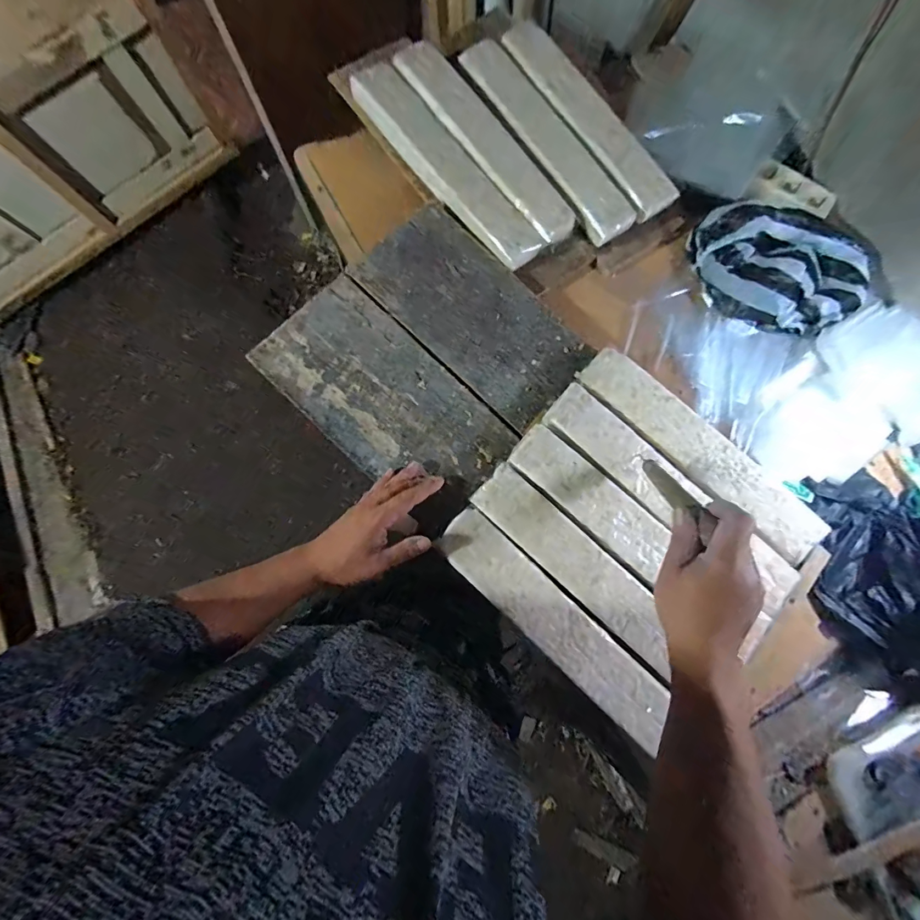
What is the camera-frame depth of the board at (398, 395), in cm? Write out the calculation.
Edge pixels: (294, 313), (476, 487)
Real span across the line of sight ~ 32.4 cm
Span in pixels = sqrt((476 - 294)**2 + (487 - 313)**2) = 252 px
Focal length ~ 420 px
Distance = focal length * real span / span in pixels = 420 * 32.4 / 252 = 54.0 cm
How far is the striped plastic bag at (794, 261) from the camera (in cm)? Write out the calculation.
Edge pixels: (687, 256), (874, 290)
Real span across the line of sight ~ 28.1 cm
Span in pixels = sqrt((874 - 687)**2 + (290 - 256)**2) = 190 px
Distance = focal length * real span / span in pixels = 420 * 28.1 / 190 = 62.1 cm
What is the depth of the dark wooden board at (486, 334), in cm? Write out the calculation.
Edge pixels: (387, 236), (558, 396)
Real span across the line of sight ~ 32.6 cm
Span in pixels = sqrt((558 - 387)**2 + (396 - 236)**2) = 234 px
Distance = focal length * real span / span in pixels = 420 * 32.6 / 234 = 58.5 cm
